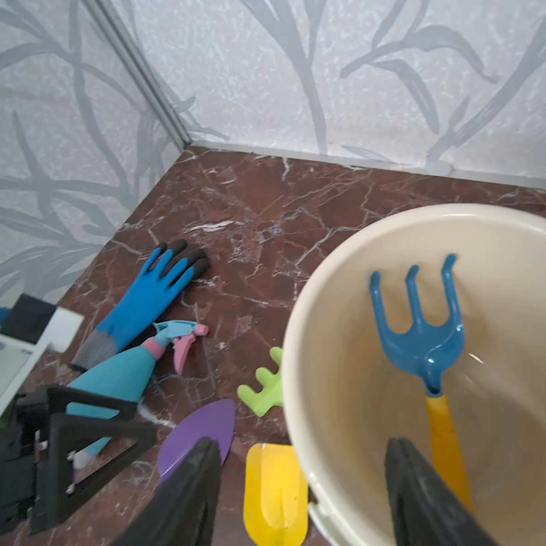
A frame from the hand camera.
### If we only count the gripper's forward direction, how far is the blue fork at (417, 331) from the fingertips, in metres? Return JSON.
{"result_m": 0.155}

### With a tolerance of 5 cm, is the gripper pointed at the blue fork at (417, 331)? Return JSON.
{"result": false}

